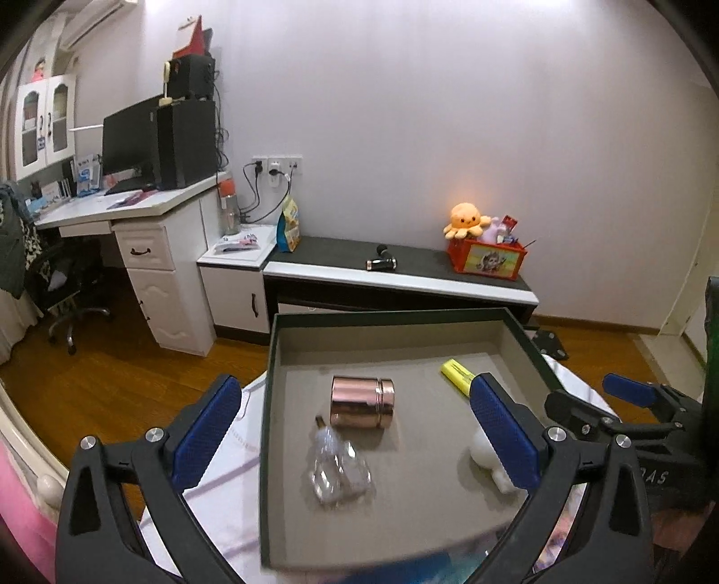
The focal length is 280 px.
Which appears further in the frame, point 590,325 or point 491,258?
point 590,325

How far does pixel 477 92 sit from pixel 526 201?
578 mm

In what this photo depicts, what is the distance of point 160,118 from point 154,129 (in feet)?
0.168

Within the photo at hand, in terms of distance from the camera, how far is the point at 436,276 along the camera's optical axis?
1.089m

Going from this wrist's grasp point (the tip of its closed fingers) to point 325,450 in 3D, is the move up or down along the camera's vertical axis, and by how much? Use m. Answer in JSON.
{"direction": "down", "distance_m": 0.086}

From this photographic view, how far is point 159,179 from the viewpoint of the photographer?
839mm

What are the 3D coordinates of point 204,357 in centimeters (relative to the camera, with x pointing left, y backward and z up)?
(68.9, -113.3, -28.7)

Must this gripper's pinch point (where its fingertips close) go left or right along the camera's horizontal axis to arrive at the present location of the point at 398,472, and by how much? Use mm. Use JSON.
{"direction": "right", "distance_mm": 39}

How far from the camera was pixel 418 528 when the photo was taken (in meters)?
0.152

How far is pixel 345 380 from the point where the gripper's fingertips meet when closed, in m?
0.100

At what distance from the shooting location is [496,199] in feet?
3.735

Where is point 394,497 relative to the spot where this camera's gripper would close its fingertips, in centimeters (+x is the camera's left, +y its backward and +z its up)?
(-3.4, -4.6, -12.6)

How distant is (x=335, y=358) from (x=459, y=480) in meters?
0.180

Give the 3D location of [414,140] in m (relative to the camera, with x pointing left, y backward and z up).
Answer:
(-0.265, -1.038, 0.664)

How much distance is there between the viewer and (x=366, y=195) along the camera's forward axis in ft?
3.915

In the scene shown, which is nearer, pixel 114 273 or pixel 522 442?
pixel 522 442

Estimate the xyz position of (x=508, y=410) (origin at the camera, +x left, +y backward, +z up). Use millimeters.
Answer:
(-52, -76, -38)

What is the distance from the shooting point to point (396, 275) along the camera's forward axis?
1065 mm

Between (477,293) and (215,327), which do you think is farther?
(215,327)

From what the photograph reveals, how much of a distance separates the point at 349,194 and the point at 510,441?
123.5 centimetres

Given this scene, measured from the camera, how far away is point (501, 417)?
7.7 cm

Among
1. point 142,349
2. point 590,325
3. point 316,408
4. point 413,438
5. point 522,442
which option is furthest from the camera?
point 590,325

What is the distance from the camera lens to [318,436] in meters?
0.202

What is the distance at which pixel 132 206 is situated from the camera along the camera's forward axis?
72.5cm

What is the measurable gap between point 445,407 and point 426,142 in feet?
3.686

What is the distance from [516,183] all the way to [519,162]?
10.9 cm

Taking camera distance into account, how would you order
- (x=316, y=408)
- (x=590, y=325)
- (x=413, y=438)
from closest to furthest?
1. (x=413, y=438)
2. (x=316, y=408)
3. (x=590, y=325)
